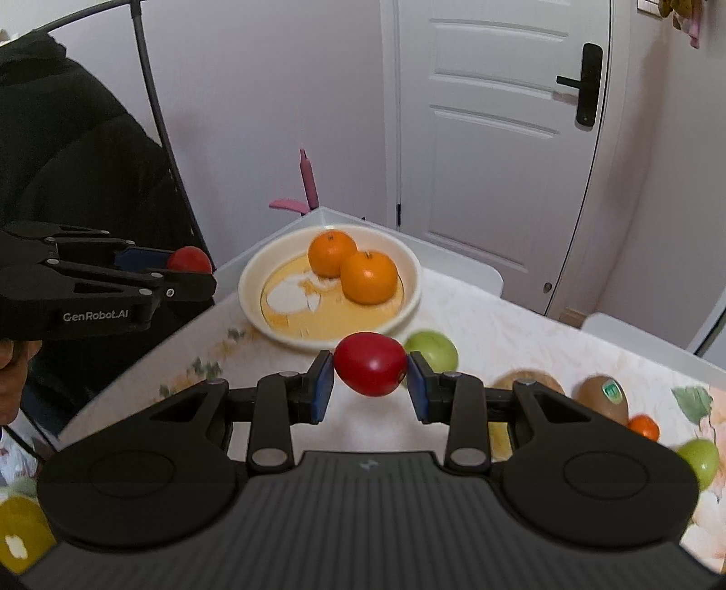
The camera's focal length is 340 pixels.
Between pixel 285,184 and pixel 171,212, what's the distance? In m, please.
about 0.461 m
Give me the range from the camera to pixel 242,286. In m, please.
about 0.355 m
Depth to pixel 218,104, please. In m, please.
about 0.706 m
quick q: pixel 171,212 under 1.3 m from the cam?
yes
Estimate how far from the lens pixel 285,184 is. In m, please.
about 1.009 m
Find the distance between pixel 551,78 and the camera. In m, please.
about 0.812 m
